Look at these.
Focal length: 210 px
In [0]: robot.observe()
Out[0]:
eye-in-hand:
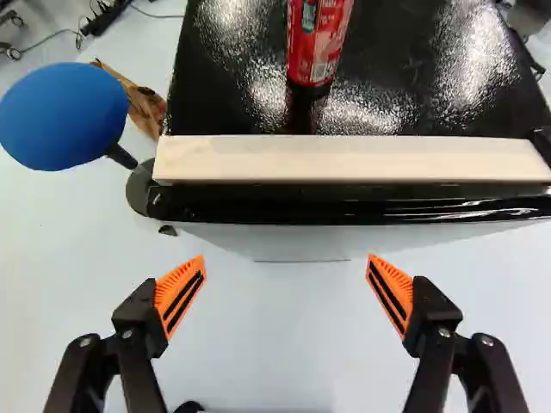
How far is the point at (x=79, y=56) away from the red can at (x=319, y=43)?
about 200.0 cm

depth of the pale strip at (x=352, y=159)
about 21.1 cm

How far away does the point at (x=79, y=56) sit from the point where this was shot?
about 130.7 cm

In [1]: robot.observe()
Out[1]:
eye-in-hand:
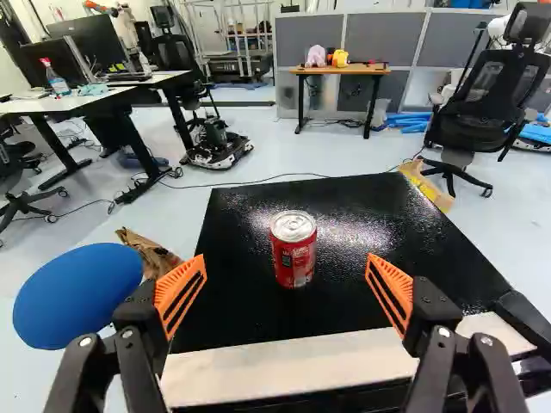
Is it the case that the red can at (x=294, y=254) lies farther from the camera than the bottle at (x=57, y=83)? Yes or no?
no

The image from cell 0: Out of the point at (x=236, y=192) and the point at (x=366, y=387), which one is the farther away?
the point at (x=366, y=387)

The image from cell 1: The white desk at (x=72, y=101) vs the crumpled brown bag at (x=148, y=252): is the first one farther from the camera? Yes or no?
yes

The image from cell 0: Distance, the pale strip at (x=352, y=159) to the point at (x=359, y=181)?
about 2.4 cm

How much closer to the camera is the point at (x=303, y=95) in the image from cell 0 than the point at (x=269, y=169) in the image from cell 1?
185.2 cm

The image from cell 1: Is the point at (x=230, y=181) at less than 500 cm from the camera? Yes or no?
yes

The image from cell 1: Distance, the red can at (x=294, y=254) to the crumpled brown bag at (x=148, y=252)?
about 101.9 cm

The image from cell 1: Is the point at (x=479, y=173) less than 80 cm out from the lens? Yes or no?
no

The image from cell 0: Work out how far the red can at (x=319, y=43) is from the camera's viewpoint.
about 19.1 cm

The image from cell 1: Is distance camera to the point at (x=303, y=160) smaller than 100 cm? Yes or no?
no

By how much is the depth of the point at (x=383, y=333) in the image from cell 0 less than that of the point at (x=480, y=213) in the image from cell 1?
62.9 cm

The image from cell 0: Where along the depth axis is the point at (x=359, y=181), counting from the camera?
about 20.8 cm

